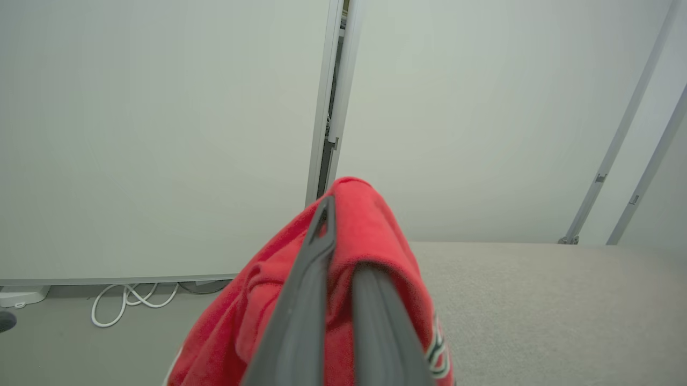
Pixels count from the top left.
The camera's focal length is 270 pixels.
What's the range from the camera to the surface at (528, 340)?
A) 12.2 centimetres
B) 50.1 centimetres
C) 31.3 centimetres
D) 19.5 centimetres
C
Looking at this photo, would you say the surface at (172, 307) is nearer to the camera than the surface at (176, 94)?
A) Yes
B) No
B
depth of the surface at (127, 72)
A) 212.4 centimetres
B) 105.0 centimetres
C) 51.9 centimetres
C
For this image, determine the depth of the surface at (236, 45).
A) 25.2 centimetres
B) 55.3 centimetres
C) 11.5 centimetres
B
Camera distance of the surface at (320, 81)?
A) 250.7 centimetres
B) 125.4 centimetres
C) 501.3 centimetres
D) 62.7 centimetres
D
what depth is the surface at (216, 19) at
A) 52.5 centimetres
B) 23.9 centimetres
A
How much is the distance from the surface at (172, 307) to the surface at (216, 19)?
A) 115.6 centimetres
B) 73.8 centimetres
B
